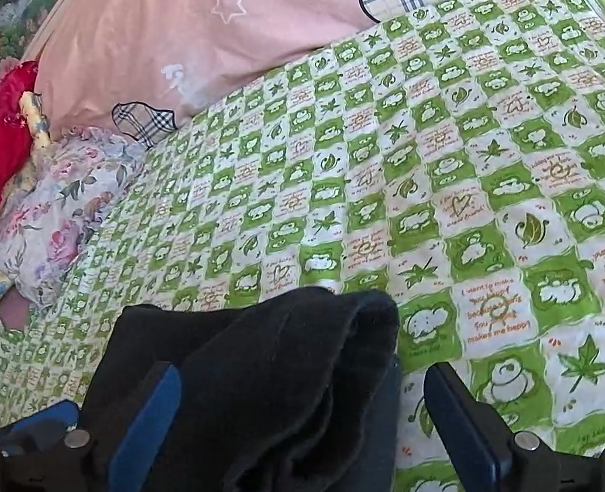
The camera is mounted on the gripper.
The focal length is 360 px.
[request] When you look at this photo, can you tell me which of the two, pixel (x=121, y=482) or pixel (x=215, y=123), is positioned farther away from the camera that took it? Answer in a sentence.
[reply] Pixel (x=215, y=123) is more distant.
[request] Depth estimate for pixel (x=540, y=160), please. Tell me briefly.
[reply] Maybe 0.217 meters.
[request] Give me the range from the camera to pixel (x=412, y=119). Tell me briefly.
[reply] About 0.348 meters from the camera.
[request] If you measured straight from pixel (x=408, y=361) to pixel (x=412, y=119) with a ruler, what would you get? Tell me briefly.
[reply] 0.261 meters or so.
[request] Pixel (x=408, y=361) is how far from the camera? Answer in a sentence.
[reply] Pixel (x=408, y=361) sits about 0.184 meters away.
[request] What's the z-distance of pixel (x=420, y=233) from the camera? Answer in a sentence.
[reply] I'd say 0.248 meters.
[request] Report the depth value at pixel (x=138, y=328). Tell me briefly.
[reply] Roughly 0.248 meters from the viewpoint.
